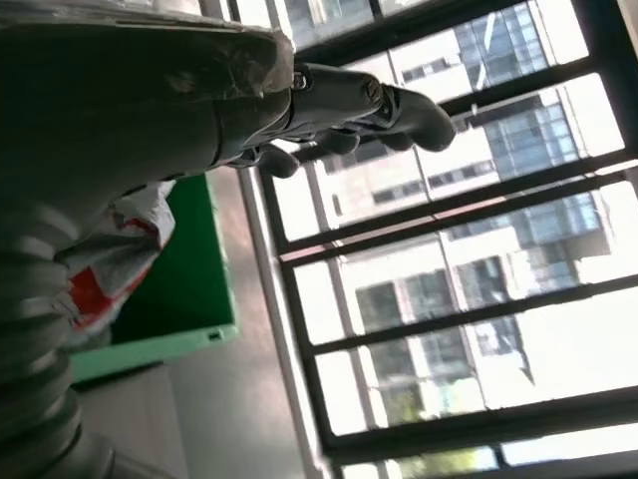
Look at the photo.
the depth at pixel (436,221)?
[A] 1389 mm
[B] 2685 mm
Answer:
[B]
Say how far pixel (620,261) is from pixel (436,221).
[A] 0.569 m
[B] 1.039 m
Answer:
[B]
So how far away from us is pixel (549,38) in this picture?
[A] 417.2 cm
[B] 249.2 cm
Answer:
[B]
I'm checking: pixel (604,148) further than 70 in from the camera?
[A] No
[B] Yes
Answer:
[B]
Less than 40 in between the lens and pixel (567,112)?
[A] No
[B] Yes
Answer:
[A]
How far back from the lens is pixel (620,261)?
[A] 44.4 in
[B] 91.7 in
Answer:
[B]
